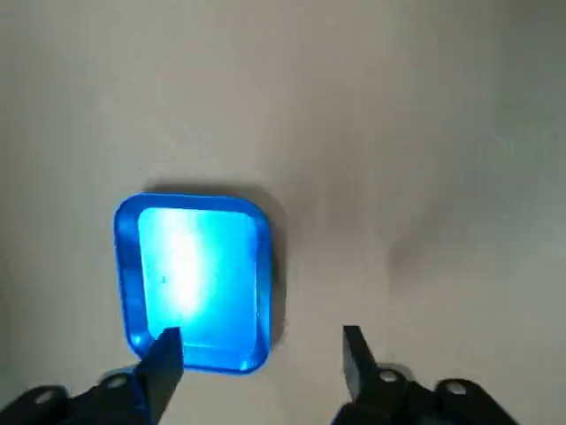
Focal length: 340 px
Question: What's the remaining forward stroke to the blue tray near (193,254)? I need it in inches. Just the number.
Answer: 2.1

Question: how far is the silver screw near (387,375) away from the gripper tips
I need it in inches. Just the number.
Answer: 2.7

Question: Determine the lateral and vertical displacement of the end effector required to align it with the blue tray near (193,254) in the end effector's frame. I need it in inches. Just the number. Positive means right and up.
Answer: -1.8, 1.0

